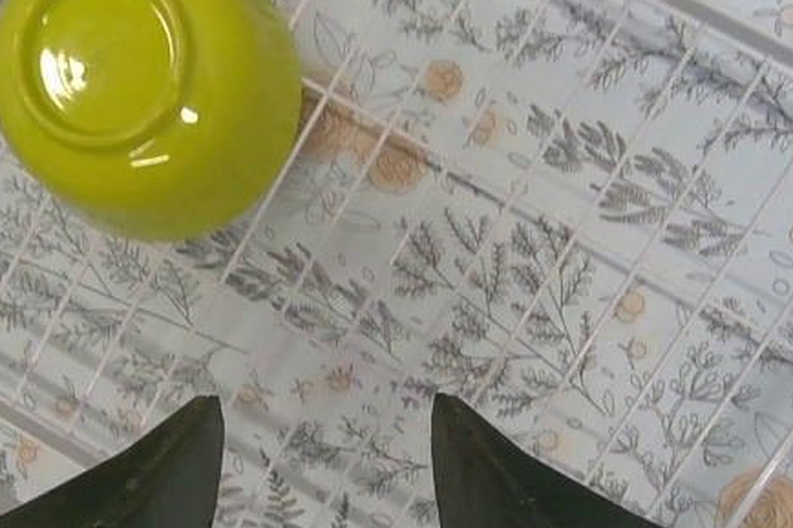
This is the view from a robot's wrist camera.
Along the gripper's pointing direction, how far is the fingertip plane from the dish rack at x=592, y=196 in cm? -> 15.6 cm
How far left/right must the TCP travel to sit in line with the lime-green bowl at x=145, y=72 in cm? -> left: 5.9 cm
Along the gripper's axis, how far is the lime-green bowl at x=145, y=72 ahead of the jaws in cm? -> 12.6 cm
